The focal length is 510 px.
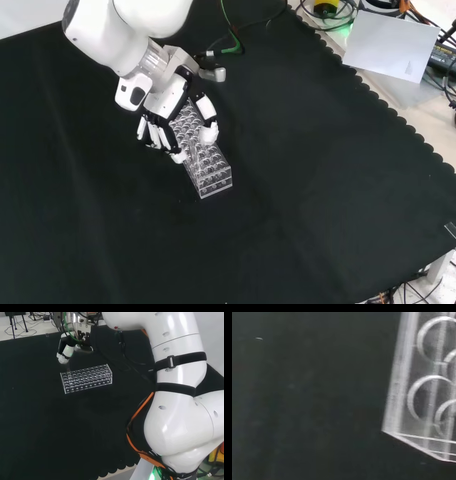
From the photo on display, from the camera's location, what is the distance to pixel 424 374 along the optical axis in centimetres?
21.7

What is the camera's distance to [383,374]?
27.9 cm

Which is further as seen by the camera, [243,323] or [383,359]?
[243,323]

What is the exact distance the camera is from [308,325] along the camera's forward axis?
1.017ft

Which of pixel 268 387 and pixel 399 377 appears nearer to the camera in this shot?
pixel 399 377

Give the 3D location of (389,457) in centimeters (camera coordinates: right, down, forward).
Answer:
(2.4, 3.2, 26.6)

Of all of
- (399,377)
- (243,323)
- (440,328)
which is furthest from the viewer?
(243,323)

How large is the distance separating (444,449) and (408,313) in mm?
75

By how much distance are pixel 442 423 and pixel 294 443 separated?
3.64 inches

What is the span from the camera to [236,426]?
1.035ft

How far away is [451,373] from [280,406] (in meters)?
0.108

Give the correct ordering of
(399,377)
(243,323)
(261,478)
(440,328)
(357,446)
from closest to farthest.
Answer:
(399,377)
(440,328)
(357,446)
(261,478)
(243,323)

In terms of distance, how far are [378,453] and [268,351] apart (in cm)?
10.1

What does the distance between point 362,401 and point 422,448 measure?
0.063 meters

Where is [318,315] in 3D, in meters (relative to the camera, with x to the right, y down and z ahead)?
(-0.016, -0.049, 0.308)

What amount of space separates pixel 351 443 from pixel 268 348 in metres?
0.086

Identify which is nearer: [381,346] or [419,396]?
[419,396]

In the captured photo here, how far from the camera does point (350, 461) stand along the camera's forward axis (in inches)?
10.84

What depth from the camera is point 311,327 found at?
12.14 inches

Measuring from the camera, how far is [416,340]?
20.9 cm

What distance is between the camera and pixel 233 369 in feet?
1.076

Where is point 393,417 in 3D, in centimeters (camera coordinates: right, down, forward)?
(2.0, 0.9, 20.0)

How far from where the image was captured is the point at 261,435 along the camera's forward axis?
0.306 metres
